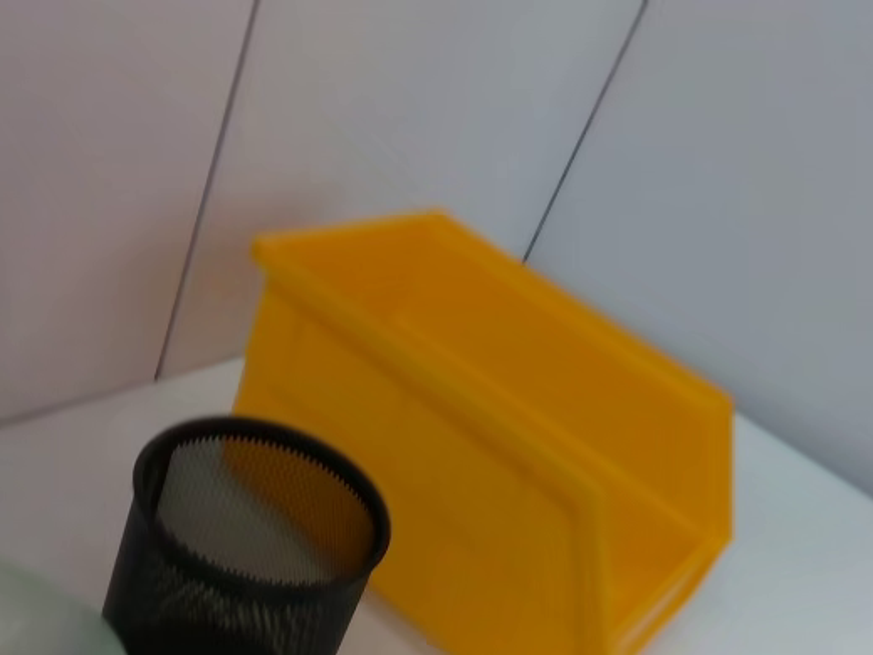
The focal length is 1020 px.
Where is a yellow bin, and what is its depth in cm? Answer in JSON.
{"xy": [548, 461], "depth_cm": 37.0}
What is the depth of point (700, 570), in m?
0.477
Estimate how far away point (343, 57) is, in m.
0.499
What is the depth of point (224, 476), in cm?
36.5
